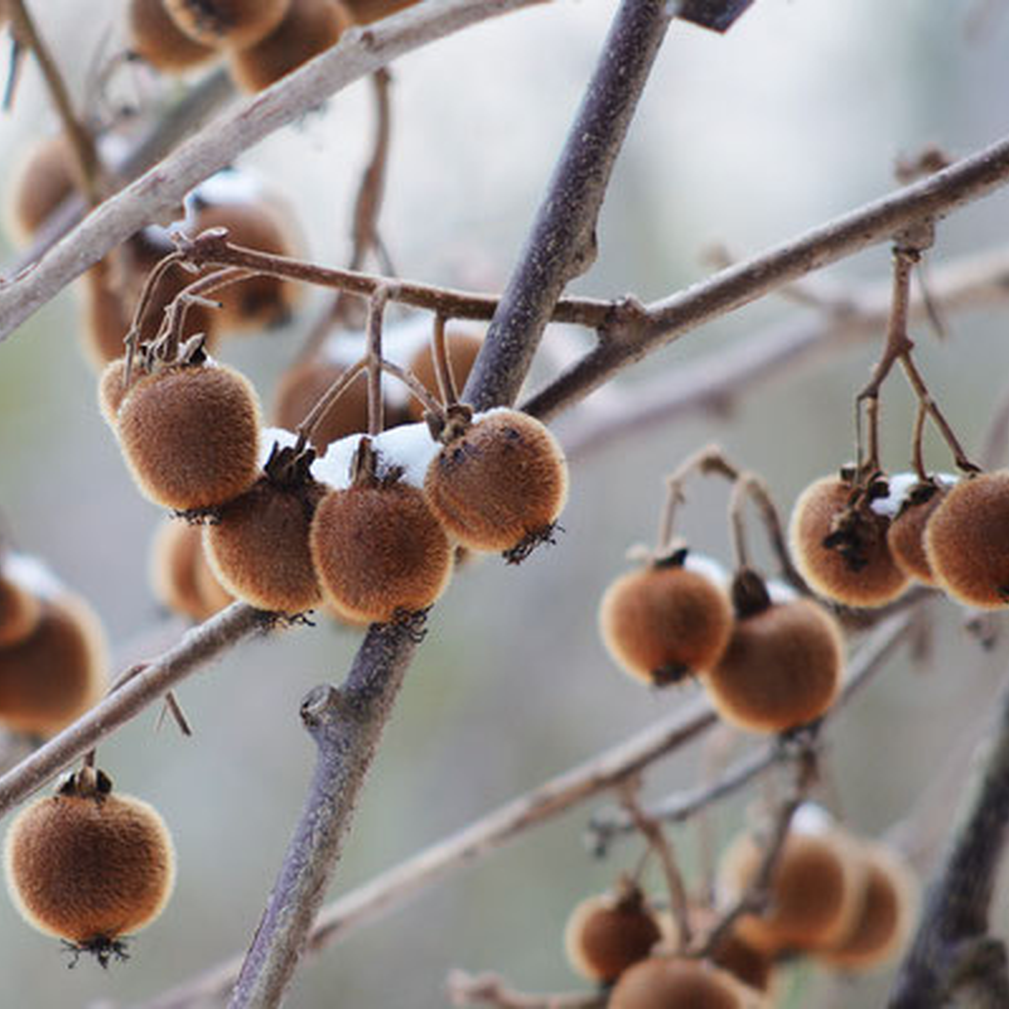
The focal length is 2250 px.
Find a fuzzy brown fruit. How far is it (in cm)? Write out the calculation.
Position in the image: (89, 863)
Edges: (46, 798), (132, 932)
Span in the image = √((132 − 46)² + (932 − 798)²) = 159 px
True span ≈ 3.0 cm
Depth = focal length × true span ÷ span in the image = 2250 × 3.0 ÷ 159 = 42.5 cm
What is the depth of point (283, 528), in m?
0.403
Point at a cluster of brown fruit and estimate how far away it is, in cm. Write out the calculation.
Position in the image: (334, 498)
Edges: (122, 447), (551, 528)
Span in the image = √((551 − 122)² + (528 − 447)²) = 437 px
True span ≈ 7.7 cm
Depth = focal length × true span ÷ span in the image = 2250 × 7.7 ÷ 437 = 39.6 cm
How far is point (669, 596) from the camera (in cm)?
47.9
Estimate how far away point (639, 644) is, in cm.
47.8
